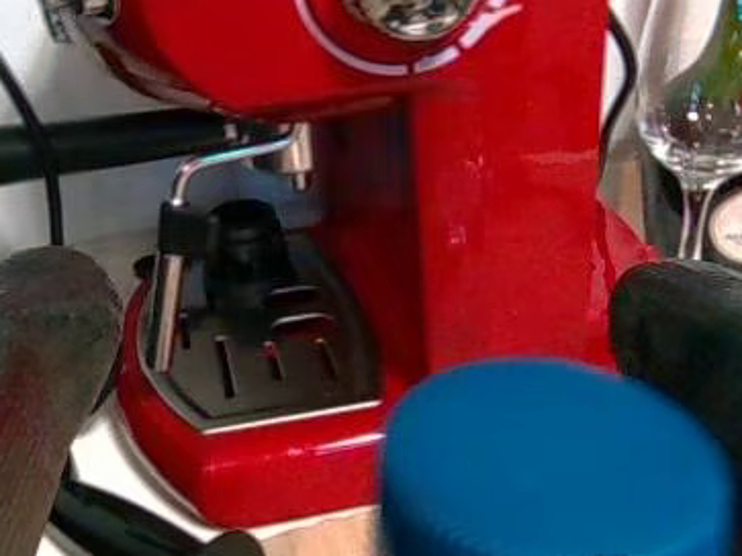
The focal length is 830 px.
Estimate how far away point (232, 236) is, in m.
0.46
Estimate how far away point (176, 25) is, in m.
0.28
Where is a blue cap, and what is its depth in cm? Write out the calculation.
Position in the image: (554, 505)
Edge pixels: (380, 511), (729, 530)
Span in the image = √((729 - 380)² + (530 - 511)²) = 350 px
True span ≈ 2.8 cm
Distance from the camera = focal length × true span / span in the image = 830 × 2.8 / 350 = 6.6 cm
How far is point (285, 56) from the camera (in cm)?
28.5
